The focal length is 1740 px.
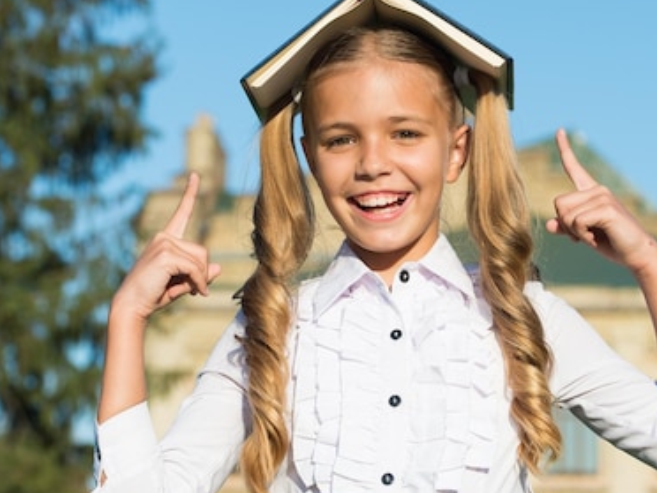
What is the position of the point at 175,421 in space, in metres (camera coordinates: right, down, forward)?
(-0.27, 0.31, 3.11)

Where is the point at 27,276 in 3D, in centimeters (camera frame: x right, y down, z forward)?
(-384, 38, 2232)

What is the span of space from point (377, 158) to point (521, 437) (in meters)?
0.55

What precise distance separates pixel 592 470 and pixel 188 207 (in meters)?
29.3

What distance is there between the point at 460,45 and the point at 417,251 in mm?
392

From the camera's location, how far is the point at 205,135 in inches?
1437

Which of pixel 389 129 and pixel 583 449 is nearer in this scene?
pixel 389 129

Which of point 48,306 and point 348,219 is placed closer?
point 348,219

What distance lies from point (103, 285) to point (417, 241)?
62.4 ft

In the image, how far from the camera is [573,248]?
3603 centimetres

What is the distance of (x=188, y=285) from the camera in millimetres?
3102

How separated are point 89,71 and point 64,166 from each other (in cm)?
138

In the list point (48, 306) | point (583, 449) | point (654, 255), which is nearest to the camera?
point (654, 255)

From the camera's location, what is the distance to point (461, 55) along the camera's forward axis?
3133 mm

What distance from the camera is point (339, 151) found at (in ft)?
10.3

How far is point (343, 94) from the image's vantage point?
123 inches

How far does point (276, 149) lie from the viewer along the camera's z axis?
3.31 metres

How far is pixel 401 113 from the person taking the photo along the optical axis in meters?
3.09

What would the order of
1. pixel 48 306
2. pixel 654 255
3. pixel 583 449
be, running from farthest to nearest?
pixel 583 449
pixel 48 306
pixel 654 255

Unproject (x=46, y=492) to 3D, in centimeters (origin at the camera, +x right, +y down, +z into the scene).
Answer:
(-351, 306, 2176)

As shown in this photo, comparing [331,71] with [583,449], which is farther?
[583,449]

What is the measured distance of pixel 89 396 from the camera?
71.9 ft

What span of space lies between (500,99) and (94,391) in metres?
18.9
